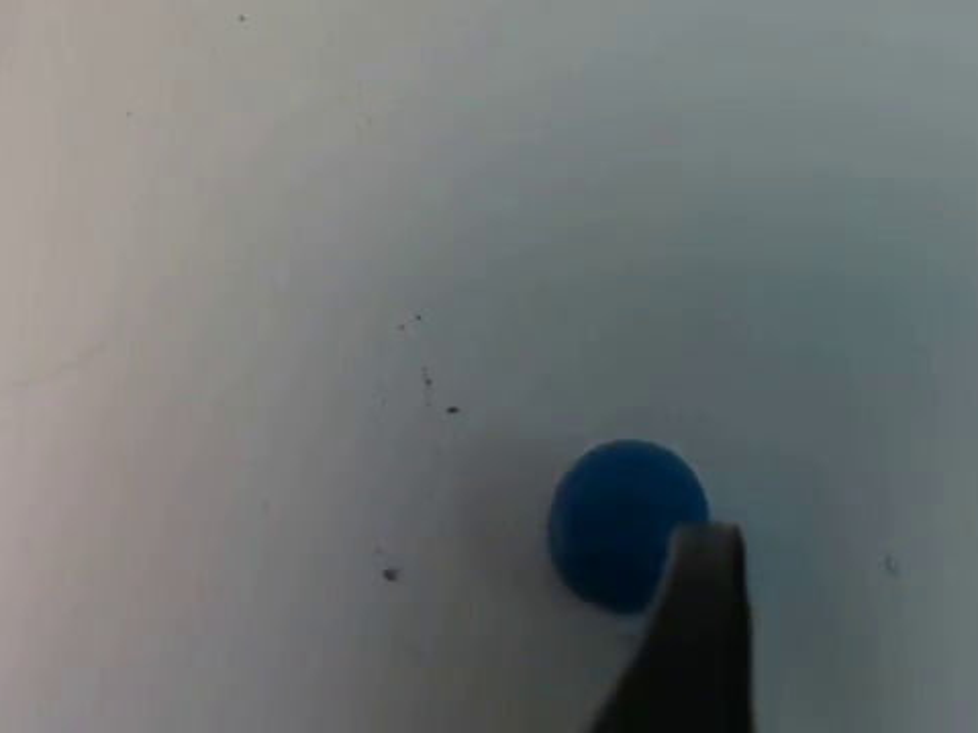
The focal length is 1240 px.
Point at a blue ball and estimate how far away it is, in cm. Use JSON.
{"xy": [629, 493], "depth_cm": 32.0}
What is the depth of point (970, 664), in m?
0.336
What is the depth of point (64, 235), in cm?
39.5
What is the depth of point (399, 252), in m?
0.390
